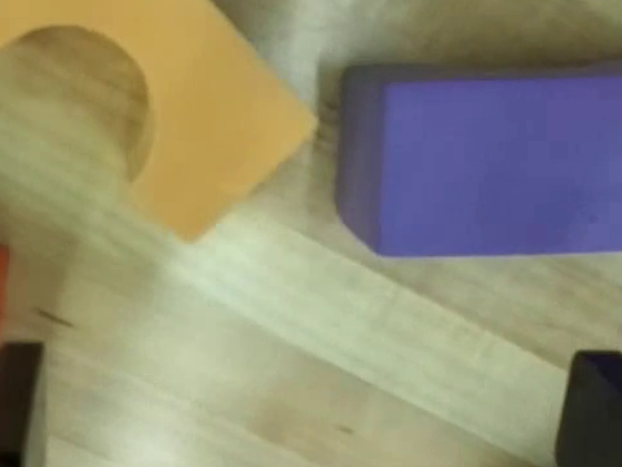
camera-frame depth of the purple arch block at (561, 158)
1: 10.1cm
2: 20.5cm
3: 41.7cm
2: 20.5cm

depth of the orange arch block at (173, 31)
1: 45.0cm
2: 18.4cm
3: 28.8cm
2: 18.4cm

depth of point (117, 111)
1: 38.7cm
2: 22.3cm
2: 22.3cm

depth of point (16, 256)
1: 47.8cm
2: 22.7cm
2: 22.7cm

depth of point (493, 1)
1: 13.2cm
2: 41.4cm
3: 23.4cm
3: 23.4cm

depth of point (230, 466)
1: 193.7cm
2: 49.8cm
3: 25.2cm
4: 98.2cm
3: 25.2cm

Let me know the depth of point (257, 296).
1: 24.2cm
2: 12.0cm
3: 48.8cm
1: 24.2cm

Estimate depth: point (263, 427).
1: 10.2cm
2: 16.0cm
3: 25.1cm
3: 25.1cm

